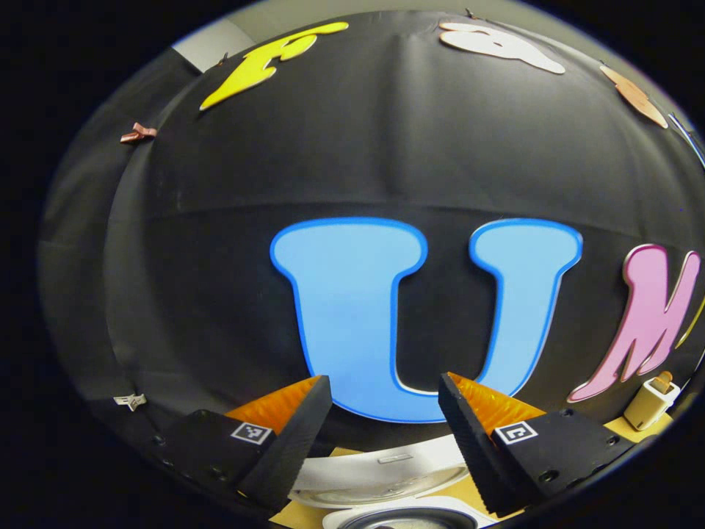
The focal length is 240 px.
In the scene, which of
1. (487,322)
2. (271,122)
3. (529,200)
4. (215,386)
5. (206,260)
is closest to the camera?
(529,200)

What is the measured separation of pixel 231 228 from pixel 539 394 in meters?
0.49

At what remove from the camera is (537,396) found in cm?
20.0

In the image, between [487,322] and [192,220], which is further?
[192,220]

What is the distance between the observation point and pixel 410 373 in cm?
23.9

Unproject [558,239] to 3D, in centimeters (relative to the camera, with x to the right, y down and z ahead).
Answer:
(20.7, -3.1, 17.0)

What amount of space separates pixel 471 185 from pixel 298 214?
7.11 inches

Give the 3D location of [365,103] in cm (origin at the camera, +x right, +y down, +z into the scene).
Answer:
(0.6, -20.7, 20.9)

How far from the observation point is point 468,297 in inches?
8.28

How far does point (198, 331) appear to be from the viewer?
0.34m

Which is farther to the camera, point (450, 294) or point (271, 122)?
point (271, 122)

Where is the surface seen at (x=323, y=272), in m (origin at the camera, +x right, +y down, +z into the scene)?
(-0.031, 0.010, 0.246)

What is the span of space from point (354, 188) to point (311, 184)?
0.05m

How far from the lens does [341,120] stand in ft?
0.72

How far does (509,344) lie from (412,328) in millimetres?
115

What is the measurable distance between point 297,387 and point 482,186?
242mm

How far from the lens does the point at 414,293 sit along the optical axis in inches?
8.85

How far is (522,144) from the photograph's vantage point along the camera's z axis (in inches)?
6.60

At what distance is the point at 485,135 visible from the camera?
0.590ft

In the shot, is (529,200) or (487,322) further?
(487,322)

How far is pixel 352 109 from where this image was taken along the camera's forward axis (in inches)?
8.41

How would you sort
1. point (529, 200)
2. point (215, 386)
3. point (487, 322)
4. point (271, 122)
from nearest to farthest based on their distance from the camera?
point (529, 200) → point (487, 322) → point (271, 122) → point (215, 386)

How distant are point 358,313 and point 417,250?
9.6 cm
